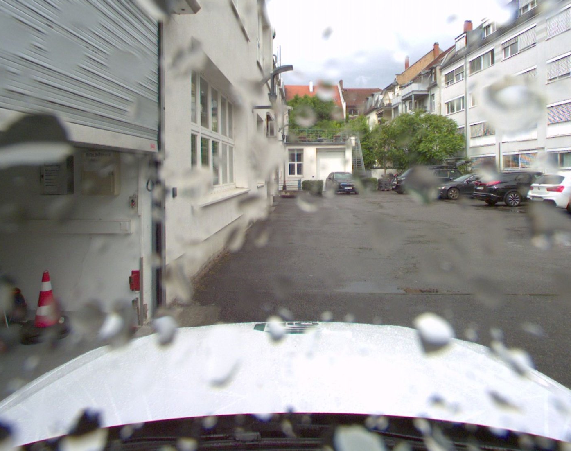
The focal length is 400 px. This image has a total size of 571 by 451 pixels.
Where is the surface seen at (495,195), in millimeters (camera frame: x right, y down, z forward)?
(8585, -1258, 16387)

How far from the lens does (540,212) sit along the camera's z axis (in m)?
13.9

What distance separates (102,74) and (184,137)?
1.95 m

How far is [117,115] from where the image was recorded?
301cm

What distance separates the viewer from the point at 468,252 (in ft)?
23.9

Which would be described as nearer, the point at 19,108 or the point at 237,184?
the point at 19,108

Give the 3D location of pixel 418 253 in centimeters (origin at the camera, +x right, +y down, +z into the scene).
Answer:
(229, 44, 703)

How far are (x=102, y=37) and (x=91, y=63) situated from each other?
299 millimetres

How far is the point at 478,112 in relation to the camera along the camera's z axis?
36.1 meters

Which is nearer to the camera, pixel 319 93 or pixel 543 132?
pixel 543 132

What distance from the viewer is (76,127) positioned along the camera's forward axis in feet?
8.02

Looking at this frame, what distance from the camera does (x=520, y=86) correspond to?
98.2ft

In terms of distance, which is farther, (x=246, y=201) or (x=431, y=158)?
(x=431, y=158)

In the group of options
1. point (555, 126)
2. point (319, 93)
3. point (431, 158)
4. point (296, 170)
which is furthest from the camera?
point (319, 93)

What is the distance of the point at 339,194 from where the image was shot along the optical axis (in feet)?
83.5

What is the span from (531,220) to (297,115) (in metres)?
52.9

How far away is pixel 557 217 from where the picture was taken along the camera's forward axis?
41.5 ft

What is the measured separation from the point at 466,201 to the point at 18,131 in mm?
20459

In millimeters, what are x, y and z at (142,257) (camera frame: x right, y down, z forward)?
(-1438, 299, 4031)

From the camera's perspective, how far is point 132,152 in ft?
11.2

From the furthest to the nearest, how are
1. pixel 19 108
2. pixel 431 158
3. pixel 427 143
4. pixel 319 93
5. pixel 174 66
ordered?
pixel 319 93 → pixel 431 158 → pixel 427 143 → pixel 174 66 → pixel 19 108

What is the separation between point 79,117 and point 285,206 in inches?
551

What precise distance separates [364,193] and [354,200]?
24.6 ft
